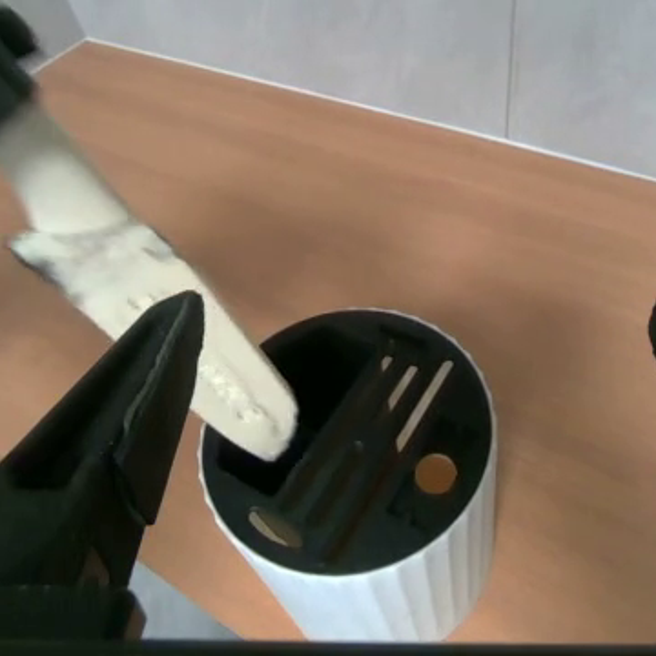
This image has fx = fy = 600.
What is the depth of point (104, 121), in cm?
89.5
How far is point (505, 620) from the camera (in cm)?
42.6
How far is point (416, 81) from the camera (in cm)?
75.3
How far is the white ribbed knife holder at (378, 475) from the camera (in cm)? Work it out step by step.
Real size ≈ 13.7 cm
Edge pixels: (201, 475), (494, 475)
Size in the image = 494 − 201 = 293 px
Depth = focal length × real size / size in the image = 600 × 13.7 / 293 = 28.1 cm
